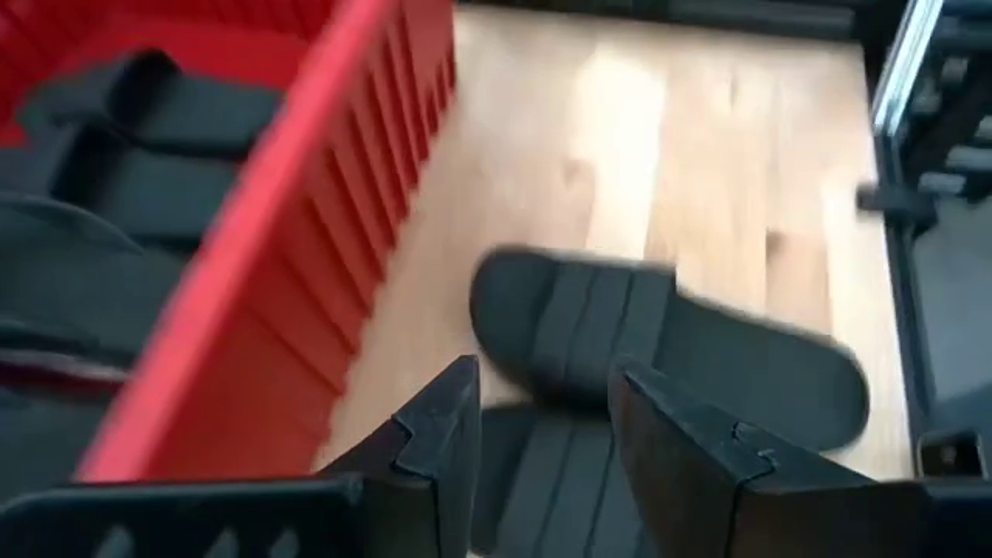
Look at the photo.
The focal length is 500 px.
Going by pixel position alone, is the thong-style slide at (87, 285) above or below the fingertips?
above
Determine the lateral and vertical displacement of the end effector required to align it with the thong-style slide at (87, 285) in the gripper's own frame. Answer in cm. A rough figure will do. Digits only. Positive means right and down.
(-28, +6)
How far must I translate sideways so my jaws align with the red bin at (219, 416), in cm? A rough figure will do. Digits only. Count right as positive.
-12
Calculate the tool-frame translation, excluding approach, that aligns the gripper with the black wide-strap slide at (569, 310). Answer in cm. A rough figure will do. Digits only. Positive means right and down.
(+3, +7)
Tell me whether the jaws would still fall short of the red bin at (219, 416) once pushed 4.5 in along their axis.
no
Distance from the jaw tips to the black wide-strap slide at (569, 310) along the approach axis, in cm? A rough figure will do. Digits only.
20
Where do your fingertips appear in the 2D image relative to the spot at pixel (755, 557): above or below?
above
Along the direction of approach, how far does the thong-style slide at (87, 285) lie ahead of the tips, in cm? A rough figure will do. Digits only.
20
